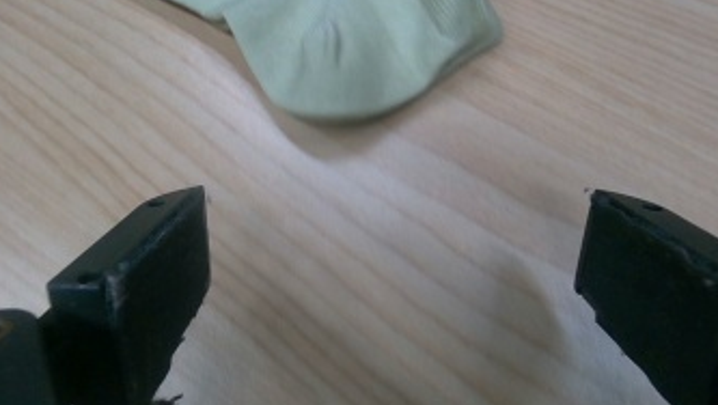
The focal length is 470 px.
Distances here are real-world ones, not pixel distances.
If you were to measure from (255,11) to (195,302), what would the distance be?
8.8 centimetres

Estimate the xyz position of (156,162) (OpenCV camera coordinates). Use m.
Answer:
(-0.057, -0.011, 0.130)

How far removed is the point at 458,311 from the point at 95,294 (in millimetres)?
79

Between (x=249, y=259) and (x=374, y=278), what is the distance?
32mm

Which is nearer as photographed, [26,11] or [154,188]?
[154,188]

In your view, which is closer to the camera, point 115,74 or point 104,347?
point 104,347

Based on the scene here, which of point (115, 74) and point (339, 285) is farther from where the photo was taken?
point (115, 74)

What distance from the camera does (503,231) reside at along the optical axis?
12.0 centimetres

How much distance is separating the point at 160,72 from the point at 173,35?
0.049ft

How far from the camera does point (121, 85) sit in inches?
5.57

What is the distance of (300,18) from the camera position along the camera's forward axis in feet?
0.447

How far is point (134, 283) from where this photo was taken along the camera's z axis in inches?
2.59

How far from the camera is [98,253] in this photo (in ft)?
0.221

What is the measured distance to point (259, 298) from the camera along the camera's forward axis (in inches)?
4.52

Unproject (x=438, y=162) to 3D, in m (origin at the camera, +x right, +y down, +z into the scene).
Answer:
(0.022, -0.011, 0.128)

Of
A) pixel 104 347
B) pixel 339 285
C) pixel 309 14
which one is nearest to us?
pixel 104 347

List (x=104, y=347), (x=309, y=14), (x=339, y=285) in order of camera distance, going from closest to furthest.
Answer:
(x=104, y=347), (x=339, y=285), (x=309, y=14)

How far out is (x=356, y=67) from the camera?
127 mm

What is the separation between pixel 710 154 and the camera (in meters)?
0.128

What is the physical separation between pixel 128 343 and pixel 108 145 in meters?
0.088

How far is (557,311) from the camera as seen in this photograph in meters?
0.113

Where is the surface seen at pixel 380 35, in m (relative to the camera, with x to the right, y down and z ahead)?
(0.006, -0.048, 0.135)

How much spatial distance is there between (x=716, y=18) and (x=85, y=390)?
0.621ft
